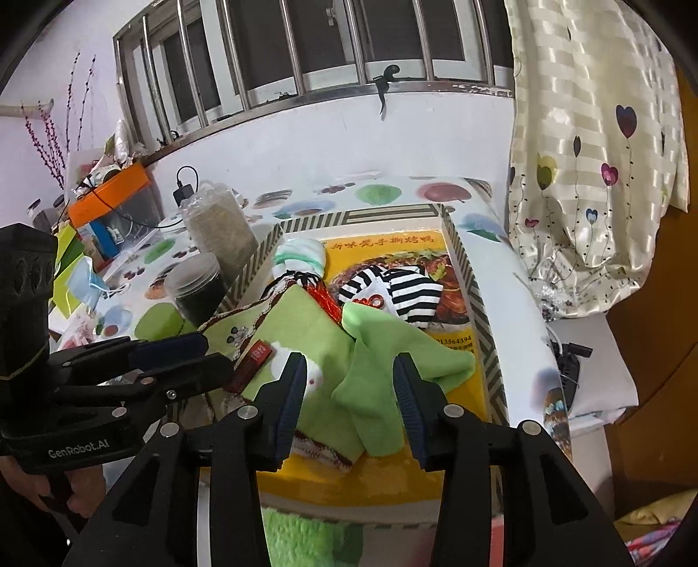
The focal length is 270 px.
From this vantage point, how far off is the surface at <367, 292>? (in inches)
8.4 in
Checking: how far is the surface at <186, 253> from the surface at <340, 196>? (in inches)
12.4 in
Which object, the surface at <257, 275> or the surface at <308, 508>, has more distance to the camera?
The surface at <257, 275>
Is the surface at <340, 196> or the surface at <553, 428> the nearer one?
The surface at <553, 428>
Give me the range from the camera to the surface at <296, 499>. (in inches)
5.1 in
